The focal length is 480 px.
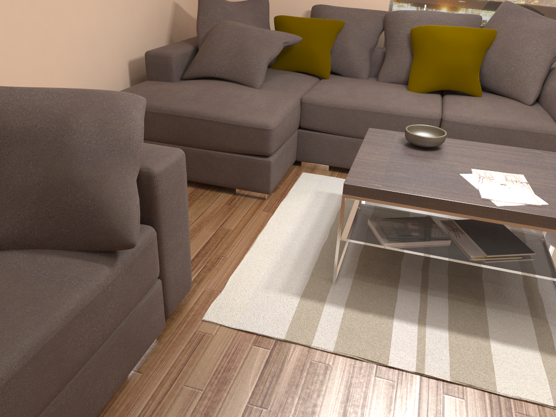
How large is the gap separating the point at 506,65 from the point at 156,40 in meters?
2.87

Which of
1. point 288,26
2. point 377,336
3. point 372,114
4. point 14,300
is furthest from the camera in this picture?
point 288,26

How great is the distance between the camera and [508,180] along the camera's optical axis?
2250 millimetres

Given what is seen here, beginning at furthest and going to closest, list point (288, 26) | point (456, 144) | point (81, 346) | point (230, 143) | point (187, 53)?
point (288, 26) → point (187, 53) → point (230, 143) → point (456, 144) → point (81, 346)

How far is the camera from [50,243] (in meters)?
1.57

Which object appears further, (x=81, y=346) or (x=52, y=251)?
(x=52, y=251)

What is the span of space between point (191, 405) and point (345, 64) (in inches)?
125

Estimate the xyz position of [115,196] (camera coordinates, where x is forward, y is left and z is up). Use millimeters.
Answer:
(1597, 538, 39)

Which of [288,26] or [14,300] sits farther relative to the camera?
[288,26]

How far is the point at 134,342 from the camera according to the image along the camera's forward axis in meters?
1.78

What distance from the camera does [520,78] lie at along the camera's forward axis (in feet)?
11.3

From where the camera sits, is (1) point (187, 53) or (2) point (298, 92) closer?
(2) point (298, 92)

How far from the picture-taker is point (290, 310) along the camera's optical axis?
7.26 feet

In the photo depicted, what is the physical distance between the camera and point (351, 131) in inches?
137

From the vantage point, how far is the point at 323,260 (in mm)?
2586

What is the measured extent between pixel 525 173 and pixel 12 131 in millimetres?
2219

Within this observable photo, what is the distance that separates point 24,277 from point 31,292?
79mm

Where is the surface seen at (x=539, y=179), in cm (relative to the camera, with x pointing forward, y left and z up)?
(229, -125, 14)

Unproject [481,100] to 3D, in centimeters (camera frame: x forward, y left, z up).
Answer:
(353, -149, 79)

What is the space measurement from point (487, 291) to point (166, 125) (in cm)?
216

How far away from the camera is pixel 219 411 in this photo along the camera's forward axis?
1.72 metres

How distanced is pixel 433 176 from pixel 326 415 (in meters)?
1.19

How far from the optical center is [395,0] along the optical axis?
14.4ft
